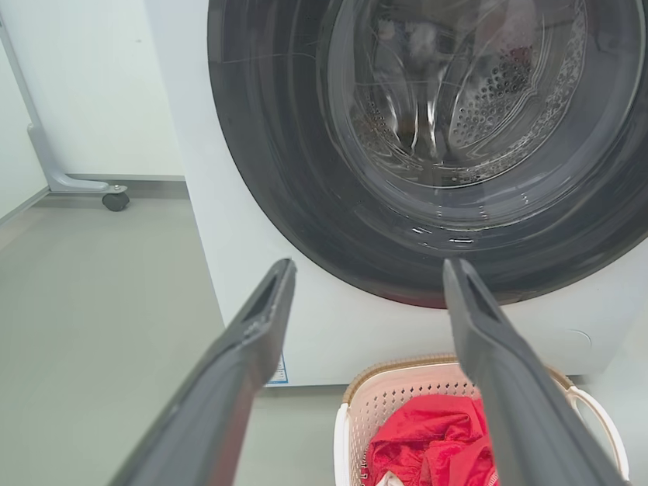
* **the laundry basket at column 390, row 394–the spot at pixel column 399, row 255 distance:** 204 millimeters
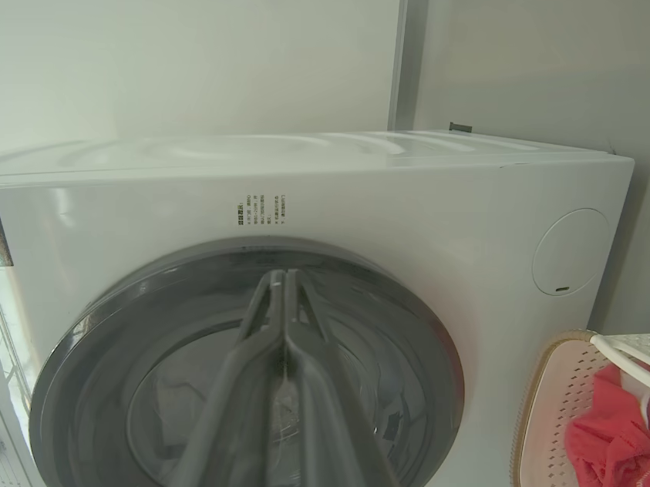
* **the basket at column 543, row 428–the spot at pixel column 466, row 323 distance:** 169 millimeters
